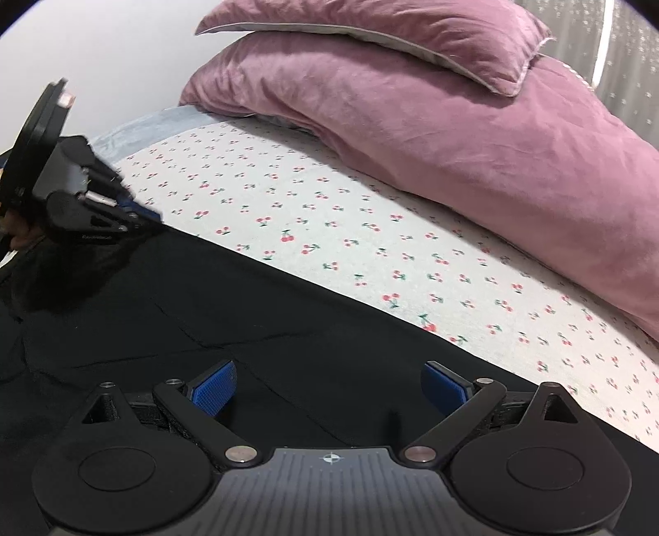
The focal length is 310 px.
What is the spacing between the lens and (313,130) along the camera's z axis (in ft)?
1.333

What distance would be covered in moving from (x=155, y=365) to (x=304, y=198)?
0.762ft

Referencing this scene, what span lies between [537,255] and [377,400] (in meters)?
0.247

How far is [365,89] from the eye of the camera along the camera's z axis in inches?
12.37

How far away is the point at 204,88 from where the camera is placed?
0.502m

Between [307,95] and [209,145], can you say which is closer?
[307,95]

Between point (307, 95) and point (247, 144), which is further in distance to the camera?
point (247, 144)

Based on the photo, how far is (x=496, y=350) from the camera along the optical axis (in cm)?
21.4

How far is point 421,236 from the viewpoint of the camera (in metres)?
0.303

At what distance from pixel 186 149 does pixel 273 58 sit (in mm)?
208

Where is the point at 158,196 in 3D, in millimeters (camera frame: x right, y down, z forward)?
(-217, -116, 318)

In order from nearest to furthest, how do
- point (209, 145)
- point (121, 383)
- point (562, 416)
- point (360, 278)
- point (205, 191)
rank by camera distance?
point (562, 416) < point (121, 383) < point (360, 278) < point (205, 191) < point (209, 145)

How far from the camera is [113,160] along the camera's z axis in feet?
1.285

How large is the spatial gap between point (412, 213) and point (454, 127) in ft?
0.365

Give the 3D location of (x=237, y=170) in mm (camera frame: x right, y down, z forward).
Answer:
(-126, -156, 361)

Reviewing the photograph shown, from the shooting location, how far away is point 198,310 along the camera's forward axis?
21.1cm

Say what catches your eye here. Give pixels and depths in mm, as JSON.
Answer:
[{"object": "pink duvet", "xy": [473, 144], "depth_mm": 266}, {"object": "pants", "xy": [206, 309], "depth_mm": 213}, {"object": "pale blue sheet", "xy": [144, 128], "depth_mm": 475}, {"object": "pink pillow", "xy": [391, 37], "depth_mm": 276}]

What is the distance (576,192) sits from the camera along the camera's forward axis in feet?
0.716
